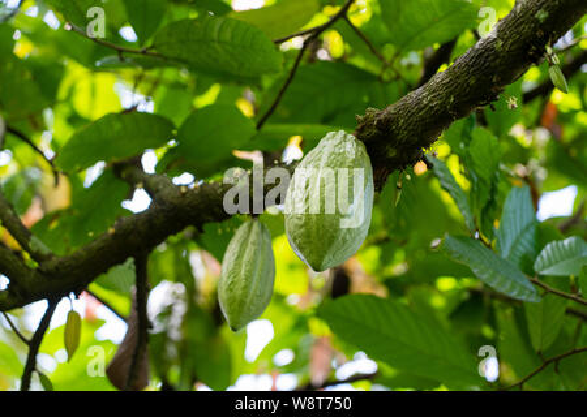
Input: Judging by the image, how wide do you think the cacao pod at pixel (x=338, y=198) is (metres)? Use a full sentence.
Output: Measured across, the cacao pod at pixel (x=338, y=198) comes to 0.09 m.
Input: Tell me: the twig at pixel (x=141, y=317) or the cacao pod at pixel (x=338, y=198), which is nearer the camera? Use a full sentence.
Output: Checking the twig at pixel (x=141, y=317) against the cacao pod at pixel (x=338, y=198), the one with less depth is the cacao pod.
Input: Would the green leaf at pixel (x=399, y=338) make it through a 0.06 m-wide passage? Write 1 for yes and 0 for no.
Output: 0
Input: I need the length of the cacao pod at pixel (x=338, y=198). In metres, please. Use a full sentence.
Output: The overall length of the cacao pod at pixel (x=338, y=198) works out to 0.15 m.
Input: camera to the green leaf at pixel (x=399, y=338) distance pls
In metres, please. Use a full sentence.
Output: The green leaf at pixel (x=399, y=338) lies at roughly 1.41 m from the camera.
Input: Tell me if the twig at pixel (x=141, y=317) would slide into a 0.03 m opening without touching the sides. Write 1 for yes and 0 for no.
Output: 1
